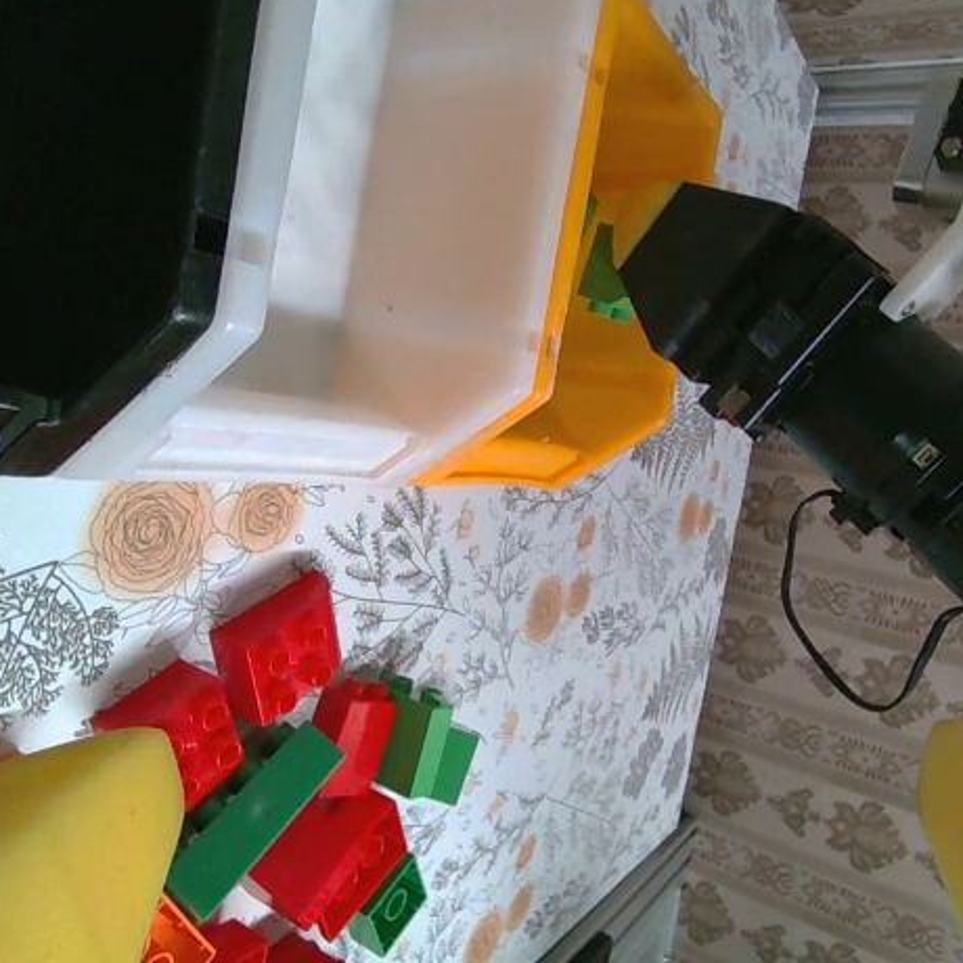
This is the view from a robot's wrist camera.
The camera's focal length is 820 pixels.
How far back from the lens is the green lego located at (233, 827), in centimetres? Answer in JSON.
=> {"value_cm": 25.4}
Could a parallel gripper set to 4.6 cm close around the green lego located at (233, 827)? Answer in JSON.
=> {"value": true}
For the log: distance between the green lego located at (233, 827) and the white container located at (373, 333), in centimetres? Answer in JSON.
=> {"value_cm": 16.7}
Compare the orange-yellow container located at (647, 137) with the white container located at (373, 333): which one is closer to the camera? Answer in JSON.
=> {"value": "white container"}
